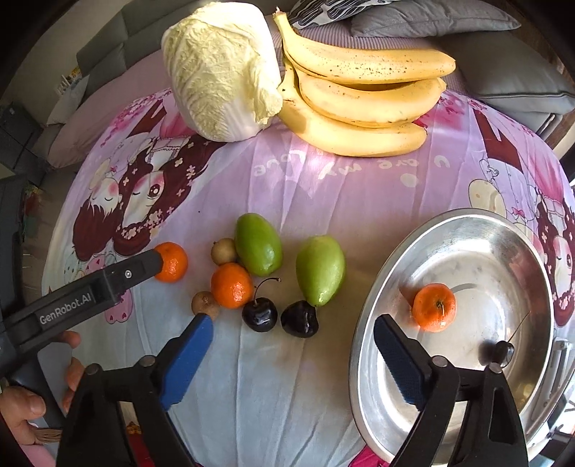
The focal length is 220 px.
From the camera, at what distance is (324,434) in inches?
5.43

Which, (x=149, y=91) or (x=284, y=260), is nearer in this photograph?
(x=284, y=260)

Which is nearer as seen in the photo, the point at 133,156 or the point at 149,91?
the point at 133,156

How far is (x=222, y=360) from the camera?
0.172 metres

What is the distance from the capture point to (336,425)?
139 mm

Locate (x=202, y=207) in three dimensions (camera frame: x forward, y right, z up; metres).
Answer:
(0.215, -0.093, 0.048)

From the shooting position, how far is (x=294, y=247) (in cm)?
18.9

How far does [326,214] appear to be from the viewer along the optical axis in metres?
0.192

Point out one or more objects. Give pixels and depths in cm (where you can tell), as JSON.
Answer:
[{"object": "napa cabbage", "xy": [222, 72], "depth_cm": 12.2}, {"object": "cartoon-print cloth", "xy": [323, 201], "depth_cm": 19.5}, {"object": "steel bowl", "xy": [362, 345], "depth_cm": 13.2}, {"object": "dark cherry", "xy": [502, 351]}]

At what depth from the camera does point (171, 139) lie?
259mm

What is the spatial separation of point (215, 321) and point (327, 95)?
22.7 centimetres

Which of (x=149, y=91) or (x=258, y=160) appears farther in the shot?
(x=149, y=91)

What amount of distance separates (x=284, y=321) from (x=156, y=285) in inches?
5.69

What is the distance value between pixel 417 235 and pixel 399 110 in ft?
0.389

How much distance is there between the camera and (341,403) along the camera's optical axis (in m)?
0.145

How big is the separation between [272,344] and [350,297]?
0.245 feet

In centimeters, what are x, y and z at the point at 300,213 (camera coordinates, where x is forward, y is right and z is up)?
(19.6, 0.8, 3.5)

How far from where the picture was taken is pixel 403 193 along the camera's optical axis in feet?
0.598
